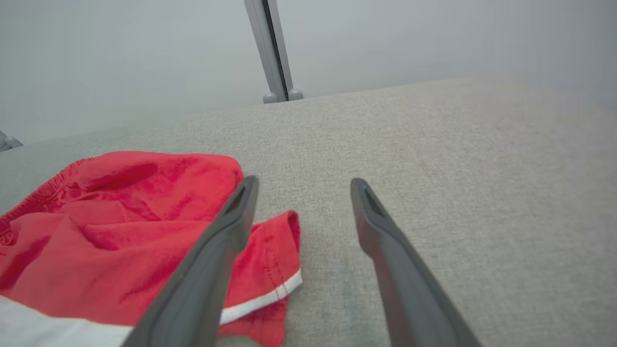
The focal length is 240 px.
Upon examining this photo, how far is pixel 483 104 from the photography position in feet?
0.86

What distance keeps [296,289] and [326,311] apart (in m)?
0.02

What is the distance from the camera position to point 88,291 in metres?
0.12

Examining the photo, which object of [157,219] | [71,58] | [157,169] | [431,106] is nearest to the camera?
[157,219]

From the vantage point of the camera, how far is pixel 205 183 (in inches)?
7.20

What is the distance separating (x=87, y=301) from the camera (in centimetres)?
11.9

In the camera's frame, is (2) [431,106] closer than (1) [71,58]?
Yes

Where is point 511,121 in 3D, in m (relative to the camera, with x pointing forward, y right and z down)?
(0.234, 0.209, -0.051)

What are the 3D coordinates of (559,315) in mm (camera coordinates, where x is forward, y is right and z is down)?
(120, 140, 81)

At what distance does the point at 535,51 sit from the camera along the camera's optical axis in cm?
50.9

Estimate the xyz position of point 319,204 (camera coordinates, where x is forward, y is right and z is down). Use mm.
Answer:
(192, 10, 27)

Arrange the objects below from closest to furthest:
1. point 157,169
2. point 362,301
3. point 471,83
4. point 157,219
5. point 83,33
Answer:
1. point 362,301
2. point 157,219
3. point 157,169
4. point 471,83
5. point 83,33

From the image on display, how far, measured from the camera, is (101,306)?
11.6cm

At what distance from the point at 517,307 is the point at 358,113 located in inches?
8.86

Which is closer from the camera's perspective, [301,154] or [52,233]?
[52,233]

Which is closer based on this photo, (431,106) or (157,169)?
(157,169)

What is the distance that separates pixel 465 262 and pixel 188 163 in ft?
0.71

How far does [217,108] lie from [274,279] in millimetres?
634

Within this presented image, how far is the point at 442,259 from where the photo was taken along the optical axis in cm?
15.0

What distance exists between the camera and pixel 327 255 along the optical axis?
0.531 feet

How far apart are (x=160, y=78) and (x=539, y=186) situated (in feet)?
2.47

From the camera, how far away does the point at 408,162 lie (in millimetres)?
212

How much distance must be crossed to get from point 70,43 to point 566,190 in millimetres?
927
